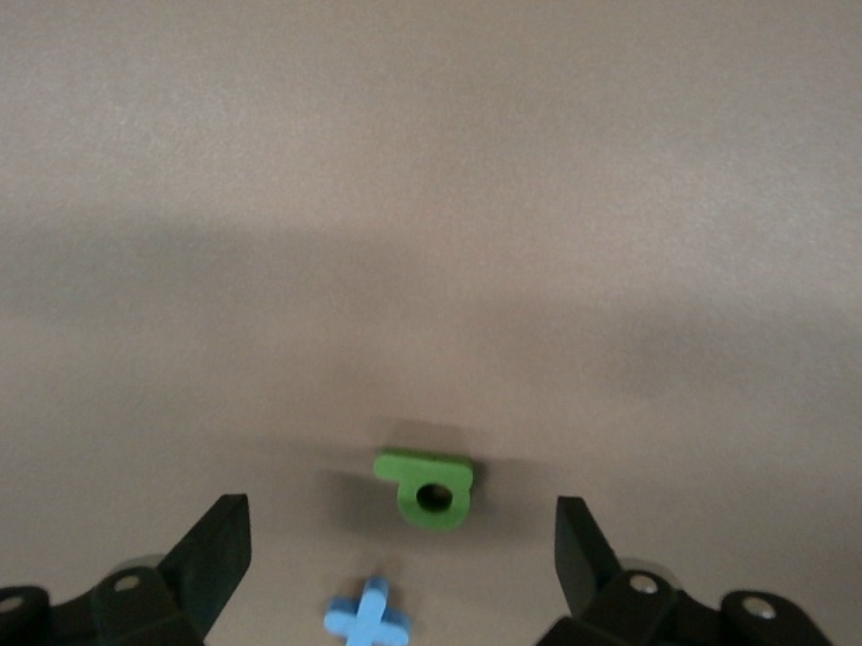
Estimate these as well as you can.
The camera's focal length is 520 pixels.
Q1. Quick one: depth of the blue cross-shaped letter seen at column 364, row 619? [centimetres]
A1. 17.6cm

Q2. Should the end effector go left or right so it's aligned with the blue cross-shaped letter seen at column 364, row 619?
A2. left

Q3. Where is the blue cross-shaped letter seen at column 364, row 619 vertically relative to where my hand is pointing, in the wrist camera image? [centimetres]
A3. 3.8cm down

